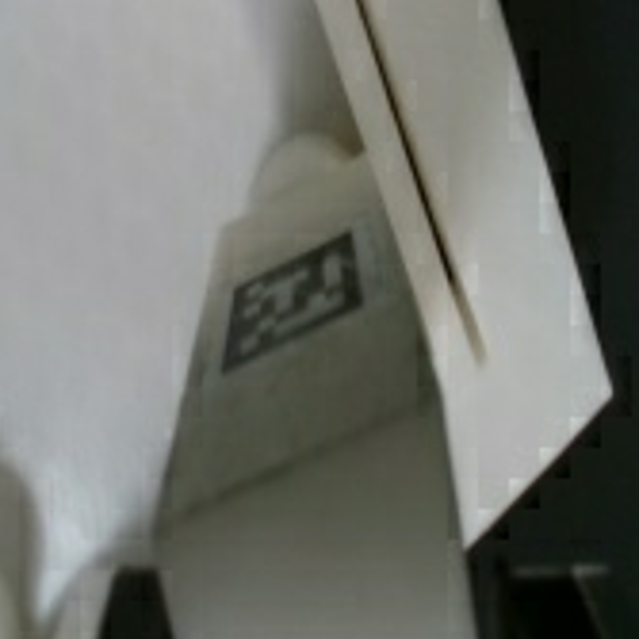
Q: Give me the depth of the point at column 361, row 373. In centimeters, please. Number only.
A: 6.8
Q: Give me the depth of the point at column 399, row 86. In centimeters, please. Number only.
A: 11.5
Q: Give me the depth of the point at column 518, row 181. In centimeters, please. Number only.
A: 12.0
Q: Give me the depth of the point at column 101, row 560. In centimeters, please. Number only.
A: 15.9
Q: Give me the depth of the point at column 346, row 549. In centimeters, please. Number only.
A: 6.3
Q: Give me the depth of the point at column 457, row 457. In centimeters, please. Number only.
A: 13.1
